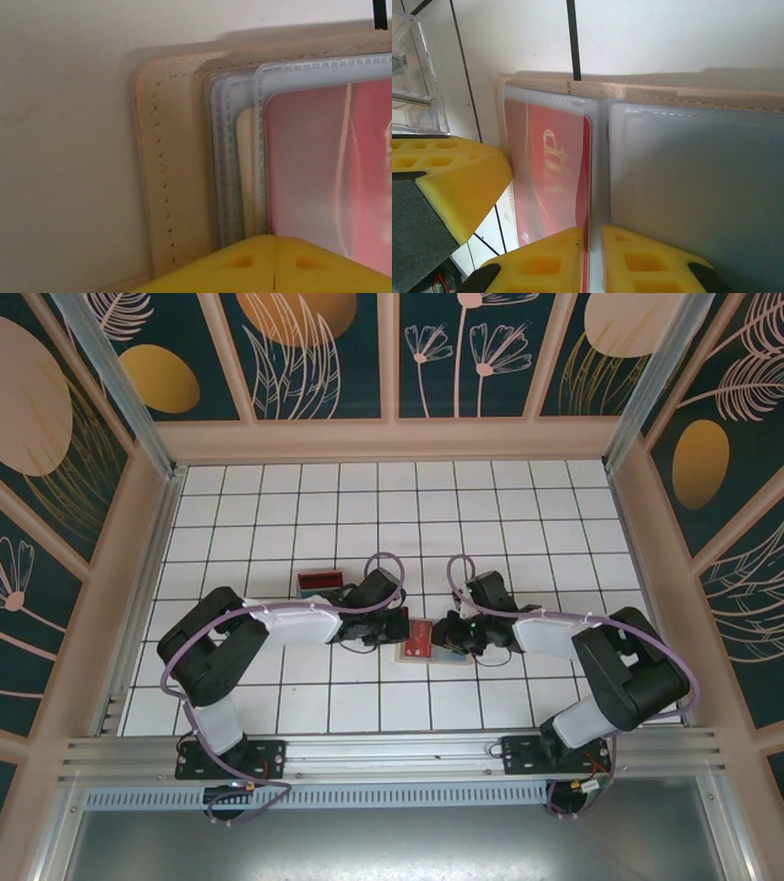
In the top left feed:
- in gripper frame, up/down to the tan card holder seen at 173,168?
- 1.9 cm up
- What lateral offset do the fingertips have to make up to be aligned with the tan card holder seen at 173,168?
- 1.9 cm left
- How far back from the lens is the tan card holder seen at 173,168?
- 8.9 cm
